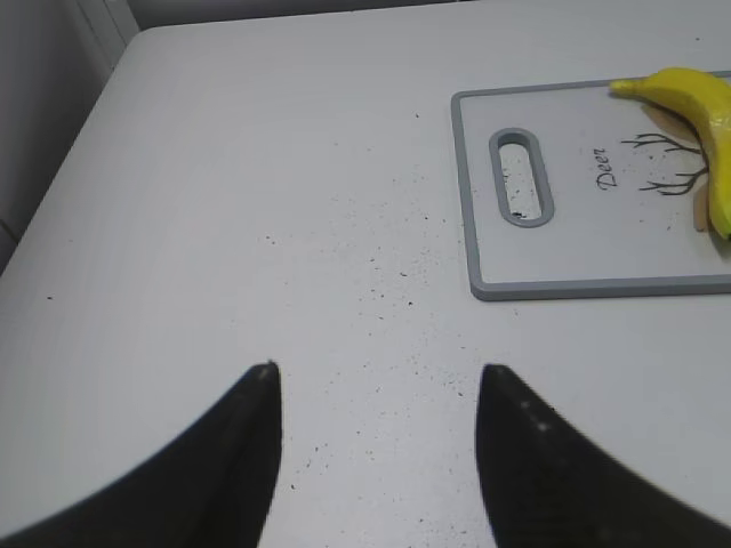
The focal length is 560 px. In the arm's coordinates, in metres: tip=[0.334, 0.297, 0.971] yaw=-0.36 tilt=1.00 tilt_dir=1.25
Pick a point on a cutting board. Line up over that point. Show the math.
Cutting board: at (486, 287)
Spot straight below the gripper: below the picture
Gap right in the picture ≈ 0.065 m
Gap up in the picture ≈ 0.168 m
Picture right, in the arm's axes = (cos(yaw), sin(yaw)) = (cos(-0.36), sin(-0.36)) = (0.936, -0.352)
Picture up, in the arm's axes = (-sin(yaw), cos(yaw)) = (0.352, 0.936)
Move = gap right × picture right + gap up × picture up = 0.065 × (0.936, -0.352) + 0.168 × (0.352, 0.936) = (0.120, 0.134) m
New position = tip + move = (0.334, 0.297) + (0.120, 0.134) = (0.454, 0.431) m
Distance to move = √(0.120² + 0.134²) = 0.180 m
Lined up to begin with (within 0.02 m)? 0.180 ≥ 0.02, so no
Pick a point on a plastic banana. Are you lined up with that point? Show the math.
Plastic banana: at (697, 98)
Spot straight below the gripper: below the picture
Gap right in the picture ≈ 0.241 m
Gap up in the picture ≈ 0.317 m
Picture right, in the arm's axes = (cos(yaw), sin(yaw)) = (cos(-0.36), sin(-0.36)) = (0.936, -0.352)
Picture up, in the arm's axes = (-sin(yaw), cos(yaw)) = (0.352, 0.936)
Move = gap right × picture right + gap up × picture up = 0.241 × (0.936, -0.352) + 0.317 × (0.352, 0.936) = (0.337, 0.212) m
New position = tip + move = (0.334, 0.297) + (0.337, 0.212) = (0.671, 0.509) m
Distance to move = √(0.337² + 0.212²) = 0.398 m
Lined up (within 0.02 m)? 0.398 ≥ 0.02, so no
